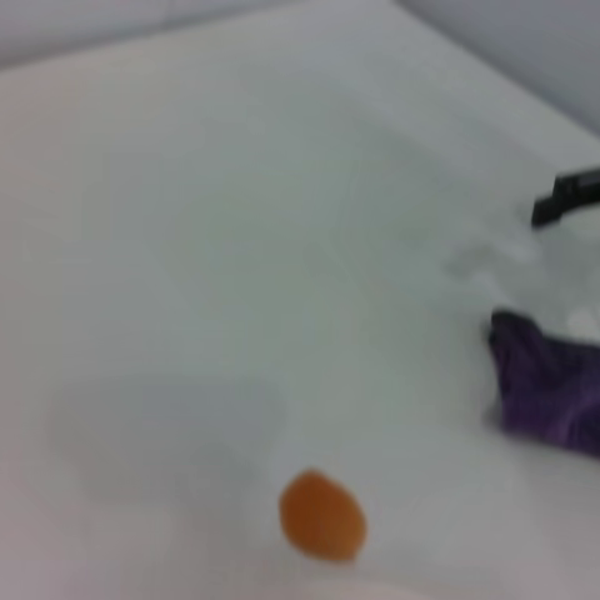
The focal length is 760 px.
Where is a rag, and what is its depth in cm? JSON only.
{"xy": [578, 401], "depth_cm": 43.4}
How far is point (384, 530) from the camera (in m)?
0.341
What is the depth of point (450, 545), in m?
0.350
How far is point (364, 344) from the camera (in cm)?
42.2
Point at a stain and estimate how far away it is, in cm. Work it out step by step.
Position in the image: (321, 513)
Edge pixels: (283, 493), (362, 545)
Apparent size = √((362 − 283)² + (545 − 493)²) = 95 px
Real size ≈ 4.1 cm
Depth = focal length × real size ÷ apparent size = 760 × 4.1 ÷ 95 = 32.8 cm
